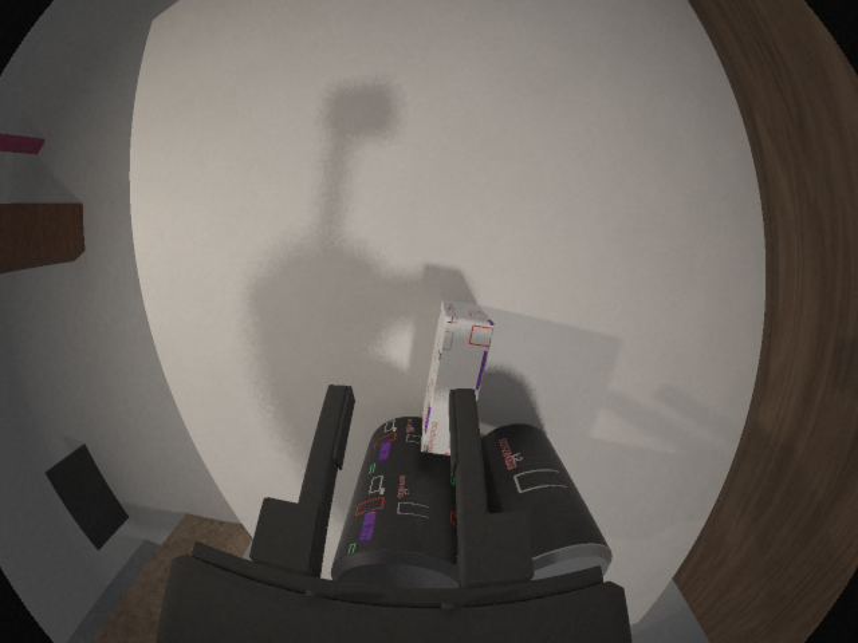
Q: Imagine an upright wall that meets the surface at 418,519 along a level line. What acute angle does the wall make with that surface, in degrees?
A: Approximately 0°.
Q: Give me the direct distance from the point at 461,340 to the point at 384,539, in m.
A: Approximately 0.097 m.
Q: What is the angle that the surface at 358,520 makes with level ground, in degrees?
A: Approximately 89°.
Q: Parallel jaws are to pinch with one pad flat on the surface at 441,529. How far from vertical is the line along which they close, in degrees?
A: Approximately 90°.
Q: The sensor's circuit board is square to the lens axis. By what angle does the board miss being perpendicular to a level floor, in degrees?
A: Approximately 77°.
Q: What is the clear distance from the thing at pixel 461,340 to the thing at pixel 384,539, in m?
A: Approximately 0.008 m.
